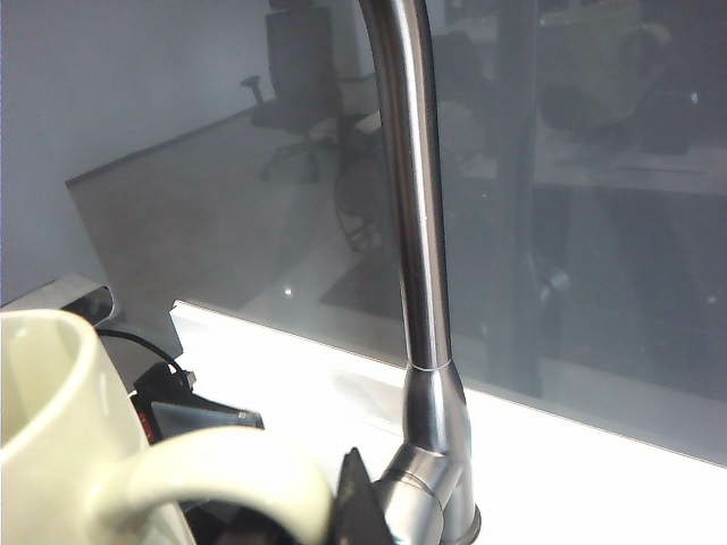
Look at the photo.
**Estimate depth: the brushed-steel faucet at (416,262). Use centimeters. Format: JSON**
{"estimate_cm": 24.9}

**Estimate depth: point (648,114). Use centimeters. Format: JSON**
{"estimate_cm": 23.6}

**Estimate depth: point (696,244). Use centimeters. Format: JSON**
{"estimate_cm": 25.3}

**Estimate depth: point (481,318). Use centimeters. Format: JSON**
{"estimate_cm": 34.5}

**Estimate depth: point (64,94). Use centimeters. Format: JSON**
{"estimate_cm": 46.8}

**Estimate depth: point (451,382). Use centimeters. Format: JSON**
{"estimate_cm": 28.8}

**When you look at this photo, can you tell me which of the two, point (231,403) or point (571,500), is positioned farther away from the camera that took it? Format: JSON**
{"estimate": "point (231,403)"}

